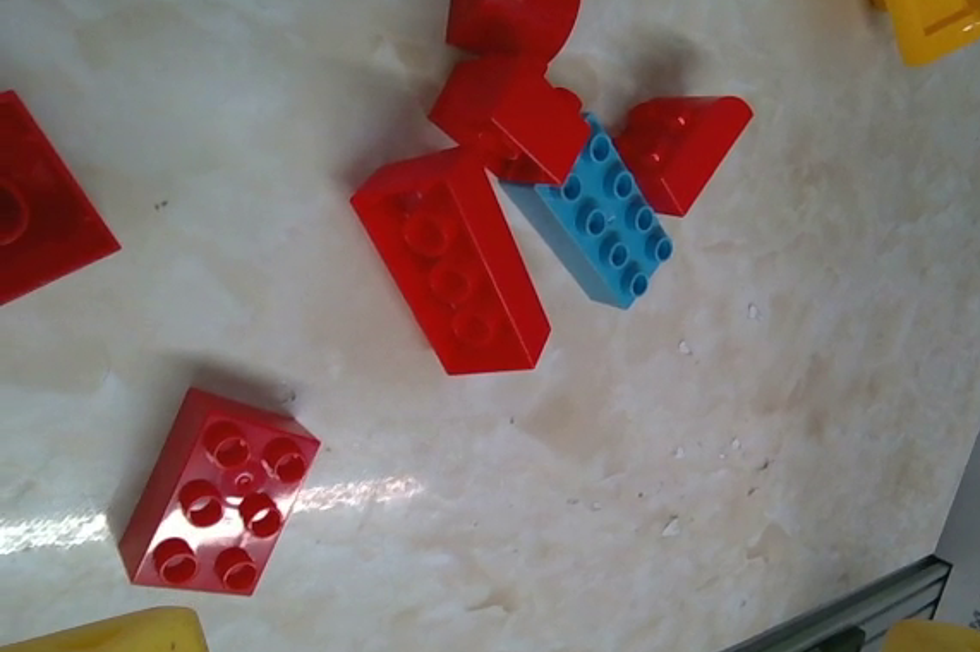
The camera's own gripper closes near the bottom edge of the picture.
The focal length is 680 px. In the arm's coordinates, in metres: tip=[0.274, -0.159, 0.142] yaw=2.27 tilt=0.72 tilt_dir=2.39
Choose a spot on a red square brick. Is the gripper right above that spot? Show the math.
Red square brick: pixel (218, 491)
Going straight down, the gripper lands at: (253, 411)
Gap right in the image ≈ -0.013 m
Gap up in the image ≈ -0.018 m
Image right, in the arm's axes = (cos(yaw), sin(yaw)) = (cos(2.27), sin(2.27)) = (-0.644, 0.765)
Image up, in the arm's axes = (-sin(yaw), cos(yaw)) = (-0.765, -0.644)
Move = gap right * image right + gap up * image up = -0.013 * (-0.644, 0.765) + (-0.018) * (-0.765, -0.644) = (0.022, 0.002) m
New position = tip + move = (0.274, -0.159) + (0.022, 0.002) = (0.296, -0.157) m
Length of the move = sqrt(0.022^2 + 0.002^2) = 0.022 m
Lined up (within 0.02 m)? 0.022 >= 0.02, so no
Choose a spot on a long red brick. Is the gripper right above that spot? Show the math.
Long red brick: pixel (450, 259)
Going straight down, the gripper lands at: (253, 411)
Gap right in the image ≈ 0.056 m
Gap up in the image ≈ 0.034 m
Image right, in the arm's axes = (cos(yaw), sin(yaw)) = (cos(2.27), sin(2.27)) = (-0.644, 0.765)
Image up, in the arm's axes = (-sin(yaw), cos(yaw)) = (-0.765, -0.644)
Move = gap right * image right + gap up * image up = 0.056 * (-0.644, 0.765) + 0.034 * (-0.765, -0.644) = (-0.062, 0.021) m
New position = tip + move = (0.274, -0.159) + (-0.062, 0.021) = (0.212, -0.138) m
Length of the move = sqrt((-0.062)^2 + 0.021^2) = 0.065 m
Lined up (within 0.02 m)? 0.065 >= 0.02, so no
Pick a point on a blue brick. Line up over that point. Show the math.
Blue brick: pixel (604, 217)
Going straight down, the gripper lands at: (253, 411)
Gap right in the image ≈ 0.114 m
Gap up in the image ≈ 0.041 m
Image right, in the arm's axes = (cos(yaw), sin(yaw)) = (cos(2.27), sin(2.27)) = (-0.644, 0.765)
Image up, in the arm's axes = (-sin(yaw), cos(yaw)) = (-0.765, -0.644)
Move = gap right * image right + gap up * image up = 0.114 * (-0.644, 0.765) + 0.041 * (-0.765, -0.644) = (-0.105, 0.061) m
New position = tip + move = (0.274, -0.159) + (-0.105, 0.061) = (0.169, -0.098) m
Length of the move = sqrt((-0.105)^2 + 0.061^2) = 0.121 m
Lined up before moving (within 0.02 m)? 0.121 >= 0.02, so no
